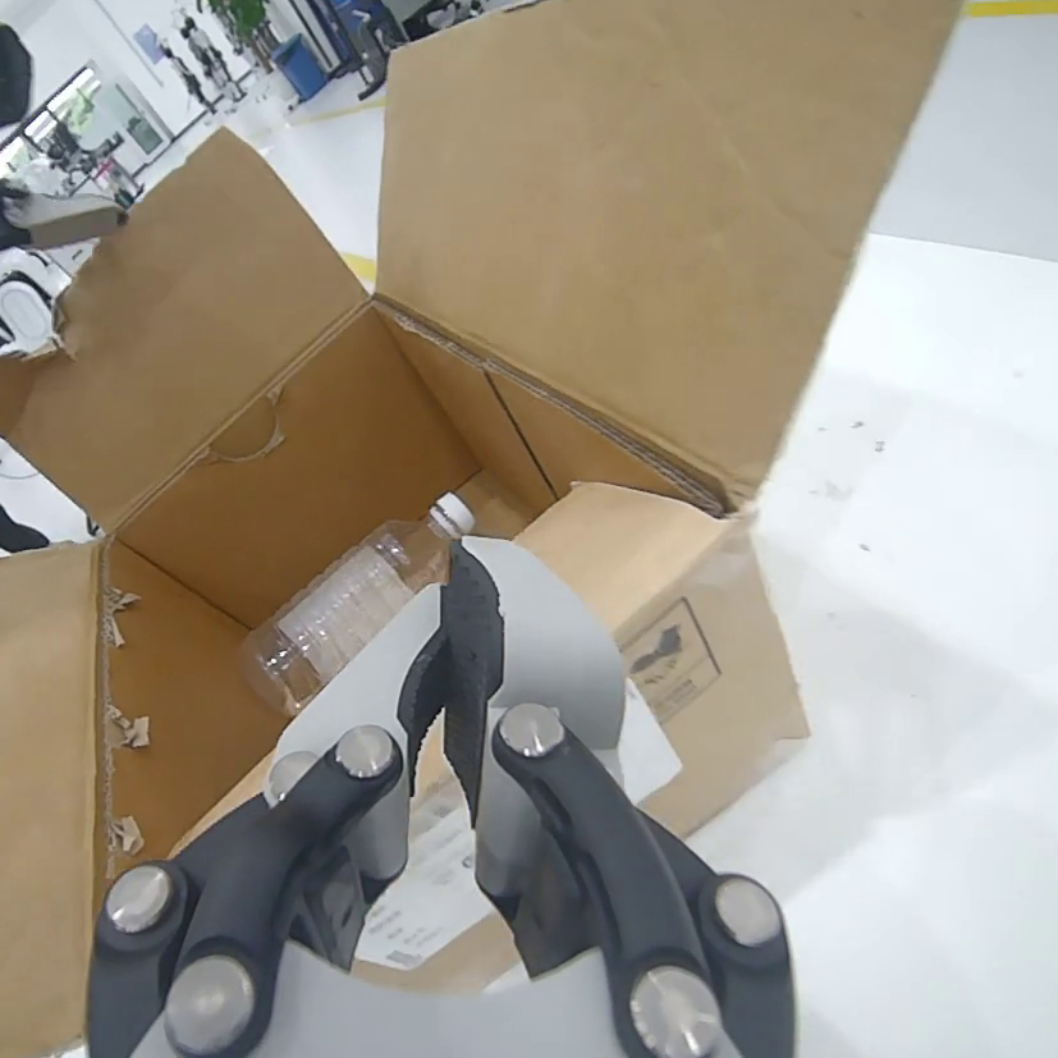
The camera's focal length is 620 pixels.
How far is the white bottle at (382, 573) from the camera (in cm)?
40.4
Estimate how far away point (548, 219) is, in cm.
22.3
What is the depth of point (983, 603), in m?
0.253
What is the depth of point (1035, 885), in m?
0.198
